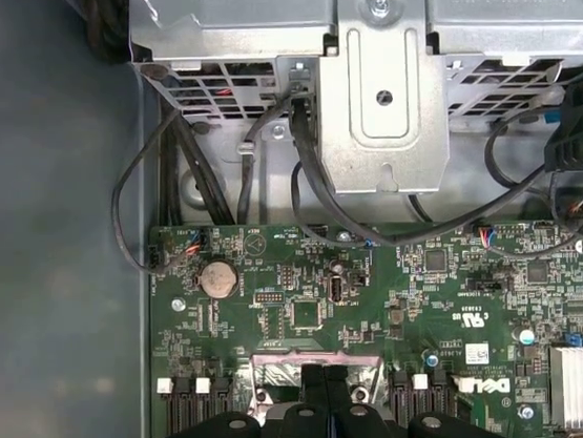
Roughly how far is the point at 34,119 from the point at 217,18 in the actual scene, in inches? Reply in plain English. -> The distance separating the point at 34,119 and the point at 217,18 is roughly 3.0 inches.
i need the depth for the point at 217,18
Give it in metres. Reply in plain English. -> The camera sees the point at 217,18 at a depth of 0.159 metres.
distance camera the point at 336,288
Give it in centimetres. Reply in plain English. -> The distance from the camera to the point at 336,288 is 22.3 centimetres.
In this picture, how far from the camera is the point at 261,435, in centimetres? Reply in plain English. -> From the viewpoint of this photo, the point at 261,435 is 10.6 centimetres away.
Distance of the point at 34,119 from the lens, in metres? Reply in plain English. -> From where the picture was taken, the point at 34,119 is about 0.139 metres away.
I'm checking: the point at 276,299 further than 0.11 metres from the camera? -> Yes
